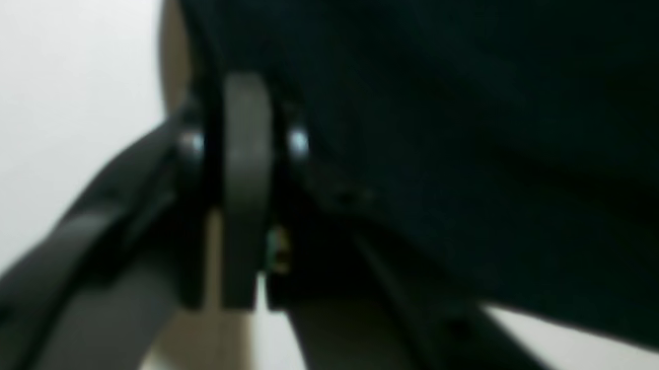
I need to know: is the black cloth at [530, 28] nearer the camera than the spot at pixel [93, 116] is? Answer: nope
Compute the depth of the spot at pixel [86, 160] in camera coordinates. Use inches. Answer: 5.3 inches
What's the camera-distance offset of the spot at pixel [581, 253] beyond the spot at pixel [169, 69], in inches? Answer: 1.5 inches
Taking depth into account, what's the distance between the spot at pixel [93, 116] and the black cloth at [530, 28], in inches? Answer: 5.2 inches
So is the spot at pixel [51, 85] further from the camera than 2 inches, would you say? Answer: yep
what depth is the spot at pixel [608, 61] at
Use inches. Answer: 7.3 inches
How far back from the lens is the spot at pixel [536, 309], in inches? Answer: 6.9 inches
